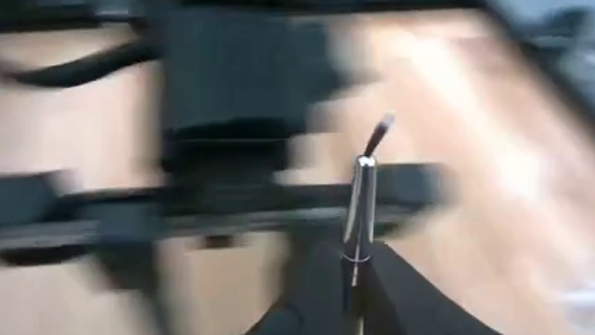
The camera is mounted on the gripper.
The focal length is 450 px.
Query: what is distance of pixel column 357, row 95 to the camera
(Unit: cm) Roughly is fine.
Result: 42
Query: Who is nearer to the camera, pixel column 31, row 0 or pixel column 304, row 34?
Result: pixel column 304, row 34
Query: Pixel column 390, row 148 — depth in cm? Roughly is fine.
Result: 38
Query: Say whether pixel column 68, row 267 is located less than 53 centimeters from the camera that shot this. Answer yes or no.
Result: Yes.
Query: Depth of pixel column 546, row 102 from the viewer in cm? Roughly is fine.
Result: 44
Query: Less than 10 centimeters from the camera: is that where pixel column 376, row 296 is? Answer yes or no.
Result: Yes.
